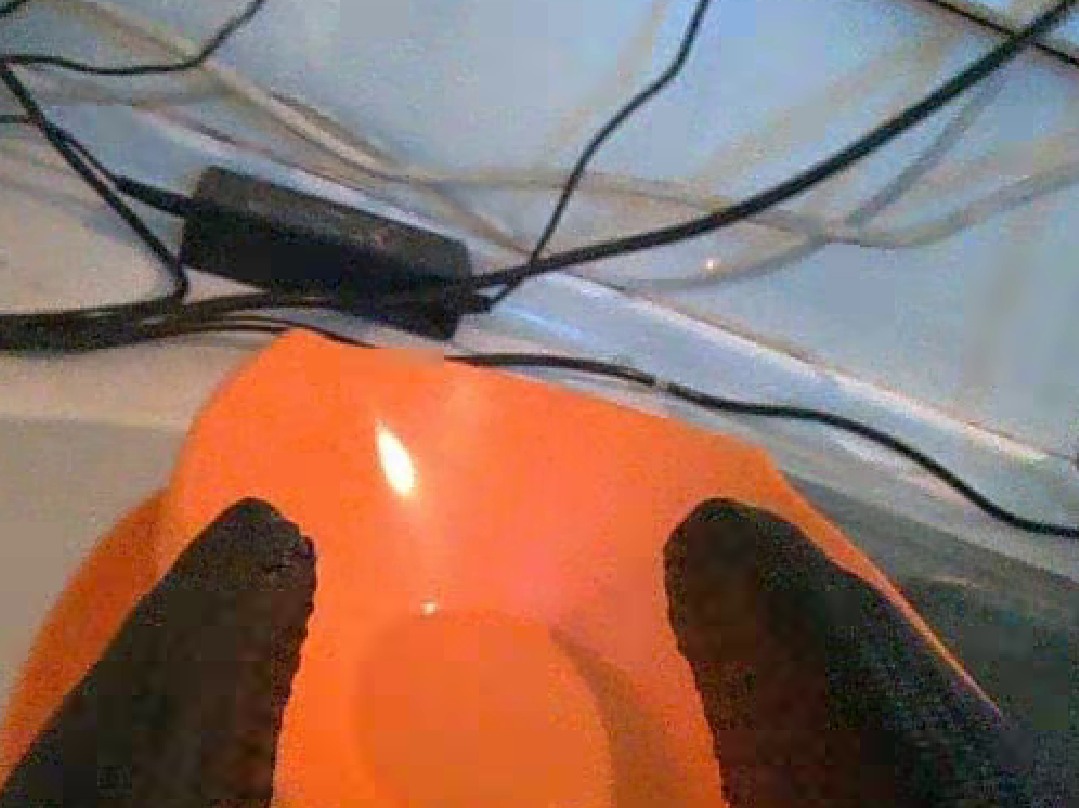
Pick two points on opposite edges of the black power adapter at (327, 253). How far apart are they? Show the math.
Actual size ≈ 14.2 cm
Edge pixels: (185, 211), (483, 301)
Size in pixels = sqrt((483 - 185)^2 + (301 - 211)^2) = 311 px
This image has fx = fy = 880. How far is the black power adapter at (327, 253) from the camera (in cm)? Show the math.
Depth = focal length * actual size / size in pixels = 880 * 14.2 / 311 = 40.2 cm
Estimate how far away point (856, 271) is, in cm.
43.2
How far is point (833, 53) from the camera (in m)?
0.374
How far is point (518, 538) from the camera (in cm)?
25.6
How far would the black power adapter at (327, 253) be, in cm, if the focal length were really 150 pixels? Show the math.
Depth = focal length * actual size / size in pixels = 150 * 14.2 / 311 = 6.8 cm
